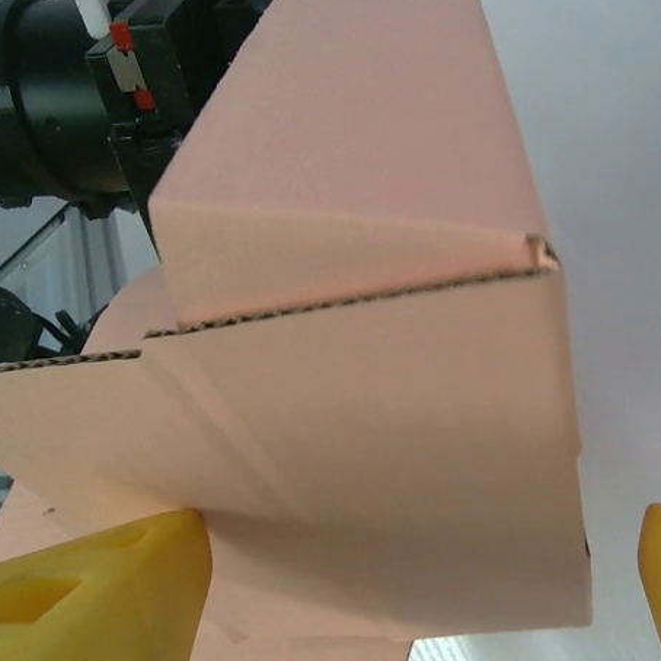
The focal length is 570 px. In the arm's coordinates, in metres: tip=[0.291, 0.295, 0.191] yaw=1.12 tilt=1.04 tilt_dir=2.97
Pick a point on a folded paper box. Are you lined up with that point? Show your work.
Folded paper box: pixel (386, 409)
Where the gripper would land, going straight down: (422, 534)
Error right in the image: about 0.010 m (measured in the arm's xy plane; from this camera angle, the point appears left of the landing spot)
Error up in the image: about 0.009 m
Image right, in the arm's axes = (cos(yaw), sin(yaw)) = (cos(1.12), sin(1.12)) = (0.436, 0.900)
Image up, in the arm's axes = (-sin(yaw), cos(yaw)) = (-0.900, 0.436)
Move = error right * image right + error up * image up = 0.010 * (0.436, 0.900) + 0.009 * (-0.900, 0.436) = (-0.004, 0.013) m
Goal = tip + move = (0.291, 0.295) + (-0.004, 0.013) = (0.287, 0.308) m
Distance to move = sqrt((-0.004)^2 + 0.013^2) = 0.014 m
Lined up (within 0.02 m)? 0.014 < 0.02, so yes
